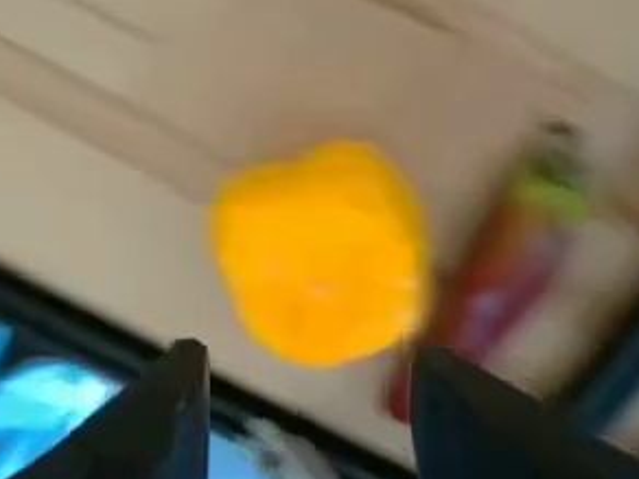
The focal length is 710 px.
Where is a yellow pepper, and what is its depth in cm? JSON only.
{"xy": [322, 254], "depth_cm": 21.7}
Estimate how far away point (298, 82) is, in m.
0.267
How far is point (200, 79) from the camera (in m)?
0.272
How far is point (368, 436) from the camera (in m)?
0.325
